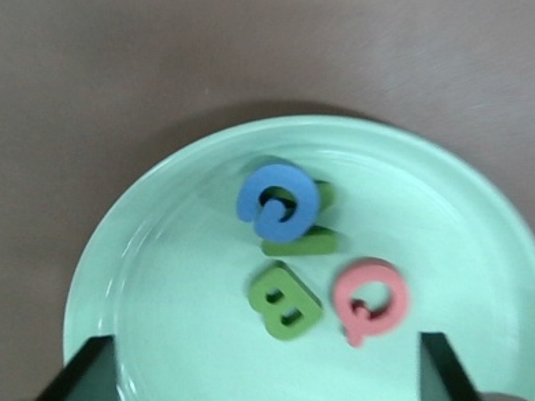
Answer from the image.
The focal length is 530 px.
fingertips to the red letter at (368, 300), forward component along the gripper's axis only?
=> ~6 centimetres.
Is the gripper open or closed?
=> It is open.
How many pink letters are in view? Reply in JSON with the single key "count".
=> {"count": 1}
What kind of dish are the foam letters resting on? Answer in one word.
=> Plate
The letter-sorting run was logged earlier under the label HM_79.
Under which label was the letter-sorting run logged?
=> The letter-sorting run was logged under the label HM_79.
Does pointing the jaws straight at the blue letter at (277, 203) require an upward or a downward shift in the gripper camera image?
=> Up.
